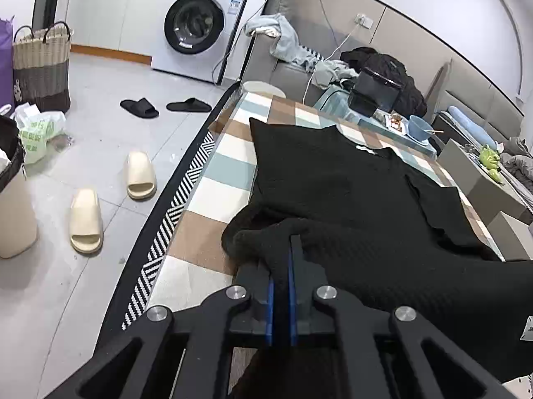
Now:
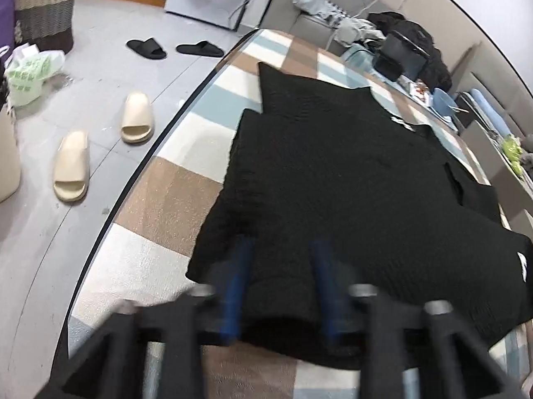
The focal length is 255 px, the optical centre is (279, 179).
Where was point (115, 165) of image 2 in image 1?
[125, 220]
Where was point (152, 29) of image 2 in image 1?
[142, 87]
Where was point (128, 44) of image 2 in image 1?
[122, 104]
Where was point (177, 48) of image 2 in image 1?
[167, 106]
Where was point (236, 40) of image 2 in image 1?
[220, 94]
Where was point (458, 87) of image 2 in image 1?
[434, 108]
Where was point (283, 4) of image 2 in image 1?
[261, 55]
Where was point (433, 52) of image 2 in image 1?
[406, 80]
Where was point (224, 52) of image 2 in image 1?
[211, 107]
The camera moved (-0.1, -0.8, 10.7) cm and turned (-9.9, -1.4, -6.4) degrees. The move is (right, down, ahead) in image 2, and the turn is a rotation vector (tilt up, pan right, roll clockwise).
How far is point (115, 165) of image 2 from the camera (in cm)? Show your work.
Same point in image 1: (125, 220)
Lens distortion: too large to triangulate
Depth by eye: about 75.5 cm
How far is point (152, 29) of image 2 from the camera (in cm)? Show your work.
Same point in image 1: (142, 87)
Lens distortion: too large to triangulate
Depth by eye: about 150.3 cm
